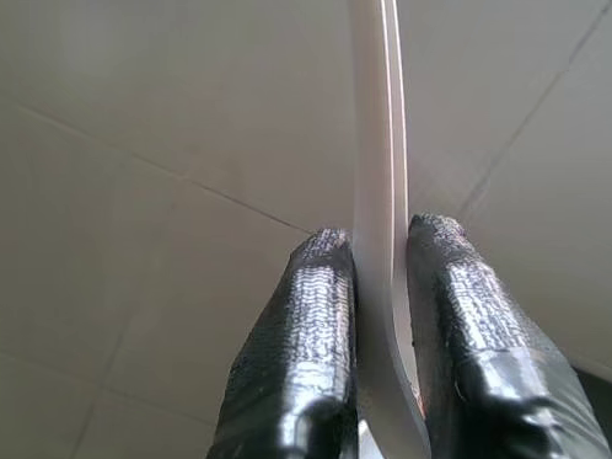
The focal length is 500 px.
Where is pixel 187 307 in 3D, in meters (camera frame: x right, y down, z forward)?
(-0.095, 0.062, 0.410)

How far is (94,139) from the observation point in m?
0.34

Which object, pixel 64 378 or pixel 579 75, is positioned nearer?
pixel 579 75

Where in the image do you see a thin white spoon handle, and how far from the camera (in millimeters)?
(375, 99), 88 millimeters

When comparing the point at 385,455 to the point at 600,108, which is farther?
the point at 600,108

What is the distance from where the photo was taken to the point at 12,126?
339 mm

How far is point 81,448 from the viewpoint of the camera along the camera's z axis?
0.52 metres

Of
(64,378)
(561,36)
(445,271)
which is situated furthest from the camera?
(64,378)

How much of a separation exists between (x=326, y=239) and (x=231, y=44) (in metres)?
0.25

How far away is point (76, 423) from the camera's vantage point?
498 mm

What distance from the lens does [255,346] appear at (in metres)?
0.07

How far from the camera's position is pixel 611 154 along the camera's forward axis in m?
0.32

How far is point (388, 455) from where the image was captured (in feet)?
0.28

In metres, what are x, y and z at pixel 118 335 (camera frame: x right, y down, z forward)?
(-0.158, 0.089, 0.433)

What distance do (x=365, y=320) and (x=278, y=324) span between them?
2.4 centimetres

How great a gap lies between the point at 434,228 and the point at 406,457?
3.8 cm

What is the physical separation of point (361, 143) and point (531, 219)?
0.984 feet

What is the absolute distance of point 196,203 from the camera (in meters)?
0.36
